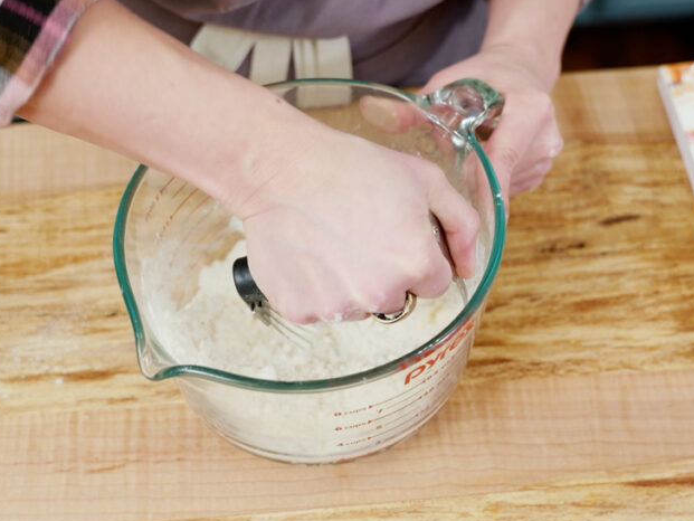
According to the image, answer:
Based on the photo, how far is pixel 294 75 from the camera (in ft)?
2.68

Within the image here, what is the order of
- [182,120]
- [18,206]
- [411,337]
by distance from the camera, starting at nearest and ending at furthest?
1. [182,120]
2. [411,337]
3. [18,206]

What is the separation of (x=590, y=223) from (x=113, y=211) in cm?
39

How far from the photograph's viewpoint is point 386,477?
62 cm

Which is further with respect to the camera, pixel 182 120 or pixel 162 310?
pixel 162 310

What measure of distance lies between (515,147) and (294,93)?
0.16 meters

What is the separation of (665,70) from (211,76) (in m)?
0.47

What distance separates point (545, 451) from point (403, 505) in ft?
0.35

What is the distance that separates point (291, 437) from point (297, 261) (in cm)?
13

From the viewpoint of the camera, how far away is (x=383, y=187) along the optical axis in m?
0.50

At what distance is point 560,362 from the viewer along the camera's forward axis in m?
0.66

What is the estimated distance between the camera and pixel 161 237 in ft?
2.07

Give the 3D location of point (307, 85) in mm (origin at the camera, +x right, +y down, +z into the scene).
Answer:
(-27, -121, 627)

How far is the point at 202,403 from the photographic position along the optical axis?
1.90 ft

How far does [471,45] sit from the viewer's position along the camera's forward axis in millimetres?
890

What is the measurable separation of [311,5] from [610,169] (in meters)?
0.29

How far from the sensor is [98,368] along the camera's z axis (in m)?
0.67

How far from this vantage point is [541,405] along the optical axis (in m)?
0.65

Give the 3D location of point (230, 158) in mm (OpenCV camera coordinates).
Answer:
(-64, -56, 502)

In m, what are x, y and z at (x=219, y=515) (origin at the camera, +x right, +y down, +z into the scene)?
(-0.08, 0.17, 0.61)

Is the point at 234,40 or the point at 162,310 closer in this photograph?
the point at 162,310

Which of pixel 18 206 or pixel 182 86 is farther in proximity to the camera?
pixel 18 206

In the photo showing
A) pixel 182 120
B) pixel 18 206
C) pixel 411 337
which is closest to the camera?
pixel 182 120
